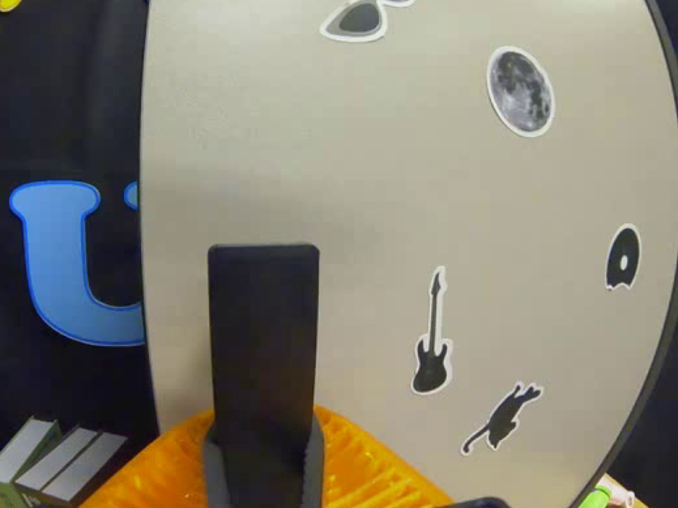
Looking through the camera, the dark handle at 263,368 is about 12 cm away.
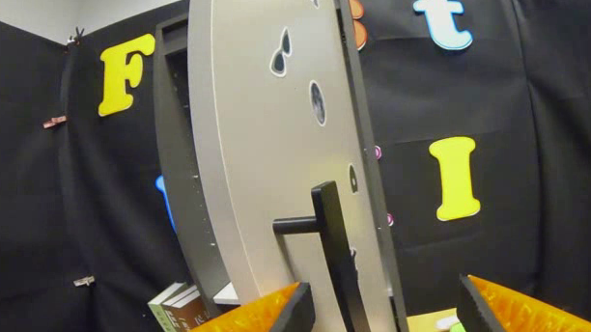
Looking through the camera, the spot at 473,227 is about 98 cm away.
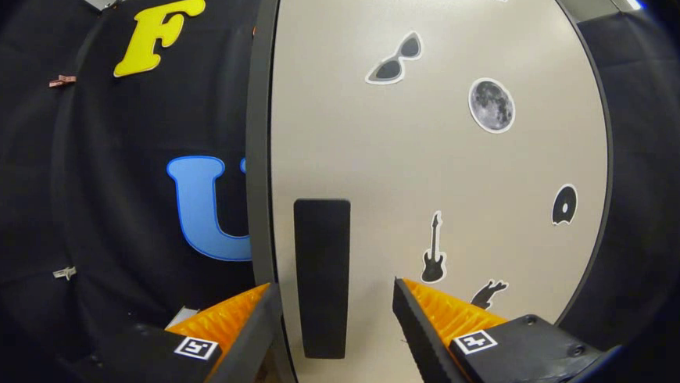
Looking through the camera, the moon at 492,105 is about 15 cm away.
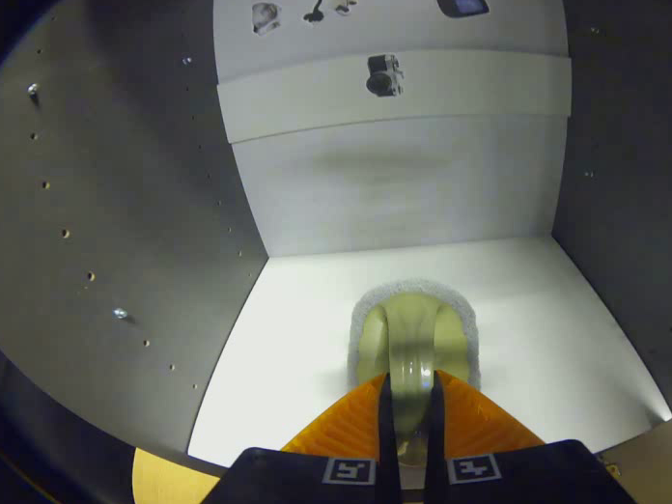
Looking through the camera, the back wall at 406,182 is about 30 cm away.
